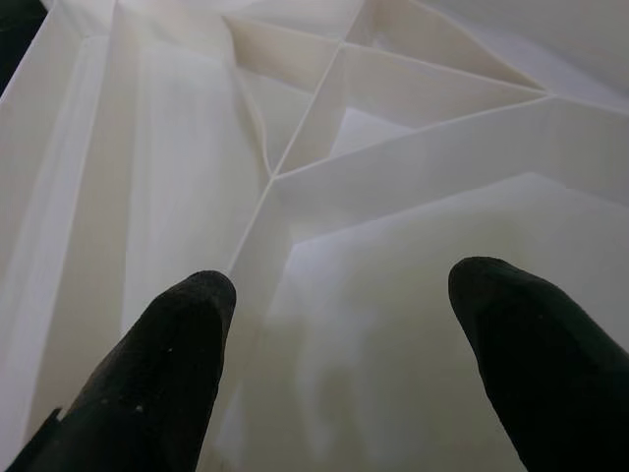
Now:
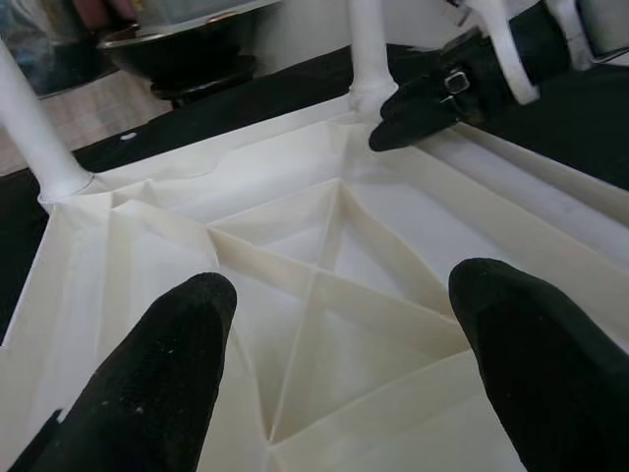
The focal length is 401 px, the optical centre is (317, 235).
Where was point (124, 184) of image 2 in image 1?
out of view
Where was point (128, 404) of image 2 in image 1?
on the gripper
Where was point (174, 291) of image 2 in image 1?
on the gripper
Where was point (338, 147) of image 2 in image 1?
out of view
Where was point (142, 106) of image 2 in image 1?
out of view
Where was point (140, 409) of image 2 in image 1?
on the gripper
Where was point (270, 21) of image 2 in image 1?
out of view
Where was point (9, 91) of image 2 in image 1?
out of view
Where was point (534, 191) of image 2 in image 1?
out of view
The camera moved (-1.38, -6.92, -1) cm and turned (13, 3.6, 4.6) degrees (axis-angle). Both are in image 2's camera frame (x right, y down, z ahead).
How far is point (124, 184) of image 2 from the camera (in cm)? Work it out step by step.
Same point in image 1: out of view, so can't triangulate
Depth: about 37.7 cm
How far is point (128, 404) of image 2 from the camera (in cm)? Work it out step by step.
Same point in image 1: it moves with the camera, so can't triangulate
Depth: about 5.7 cm
